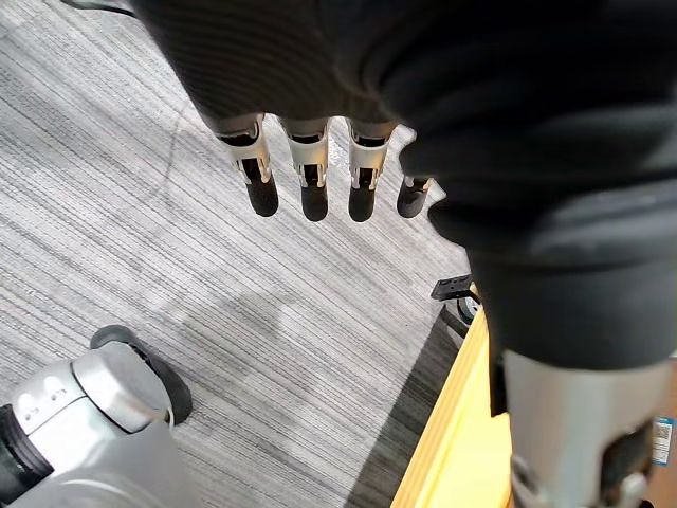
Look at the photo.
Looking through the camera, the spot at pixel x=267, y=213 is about 6.9 inches away.
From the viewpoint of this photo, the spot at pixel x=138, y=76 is 21.2 inches away.
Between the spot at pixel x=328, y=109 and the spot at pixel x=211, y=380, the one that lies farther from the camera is the spot at pixel x=211, y=380.
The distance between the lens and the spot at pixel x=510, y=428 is 2.7 inches.
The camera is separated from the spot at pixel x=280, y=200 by 24.2 inches.
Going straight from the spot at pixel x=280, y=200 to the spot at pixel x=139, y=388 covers 16.4 inches.
